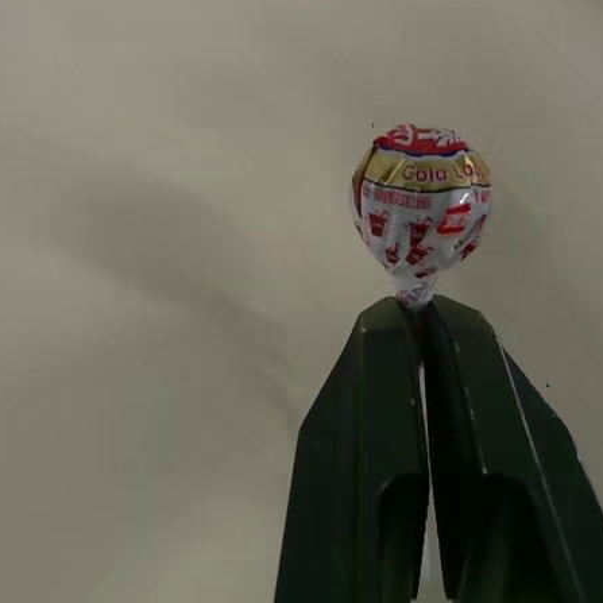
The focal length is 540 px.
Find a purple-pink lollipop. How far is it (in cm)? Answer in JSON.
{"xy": [417, 213], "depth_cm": 8.6}
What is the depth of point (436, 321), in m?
0.086
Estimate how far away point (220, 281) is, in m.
0.122
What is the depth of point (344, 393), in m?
0.070
